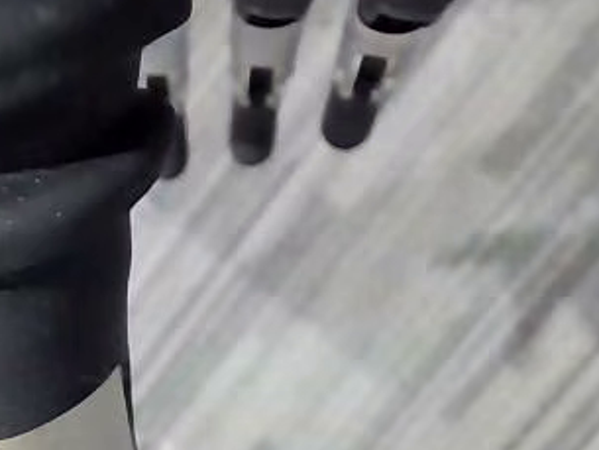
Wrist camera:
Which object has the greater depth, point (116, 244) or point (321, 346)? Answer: point (321, 346)
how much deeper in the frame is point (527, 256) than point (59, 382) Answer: 50.5 cm
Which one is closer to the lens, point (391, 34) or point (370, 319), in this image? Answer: point (391, 34)
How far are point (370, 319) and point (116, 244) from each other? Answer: 53.9 cm
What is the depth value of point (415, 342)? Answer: 57.9 cm
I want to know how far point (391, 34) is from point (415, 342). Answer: 47.2 cm
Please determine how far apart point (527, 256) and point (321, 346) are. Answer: 20.4 cm
